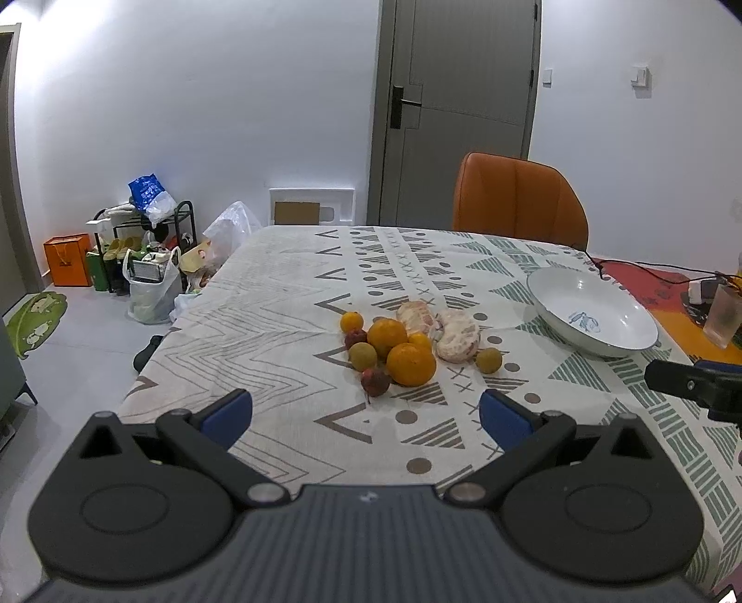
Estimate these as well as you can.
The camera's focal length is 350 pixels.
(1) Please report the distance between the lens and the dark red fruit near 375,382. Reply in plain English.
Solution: About 28.1 centimeters.
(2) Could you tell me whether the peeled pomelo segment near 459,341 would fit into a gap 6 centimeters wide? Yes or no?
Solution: yes
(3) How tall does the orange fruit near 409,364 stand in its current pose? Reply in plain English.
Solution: Its top is 3.1 centimeters up.
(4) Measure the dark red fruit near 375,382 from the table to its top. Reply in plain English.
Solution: Its top is 2.0 centimeters up.
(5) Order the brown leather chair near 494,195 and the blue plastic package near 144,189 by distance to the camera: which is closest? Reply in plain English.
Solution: Looks like the brown leather chair.
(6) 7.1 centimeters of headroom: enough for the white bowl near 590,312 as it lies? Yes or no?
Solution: yes
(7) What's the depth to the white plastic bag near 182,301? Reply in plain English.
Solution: Looks like 143.3 centimeters.
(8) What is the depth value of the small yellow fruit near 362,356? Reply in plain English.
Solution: Its depth is about 30.8 centimeters.
